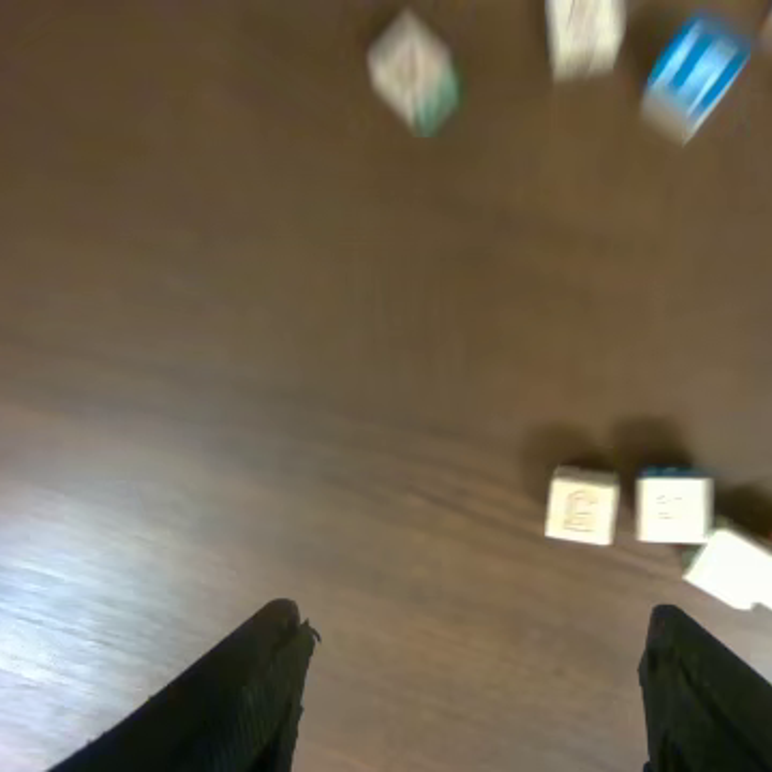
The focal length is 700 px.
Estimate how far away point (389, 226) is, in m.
0.363
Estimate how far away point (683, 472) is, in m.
0.336
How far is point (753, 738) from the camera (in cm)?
6.1
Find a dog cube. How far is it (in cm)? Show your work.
Pixel: (406, 61)
Endpoints: (380, 39), (451, 110)
Size in pixels = sqrt((451 - 380)**2 + (110 - 39)**2) = 100 px
Real size ~ 4.7 cm
Distance from the camera = focal length * real size / size in pixels = 700 * 4.7 / 100 = 32.9 cm
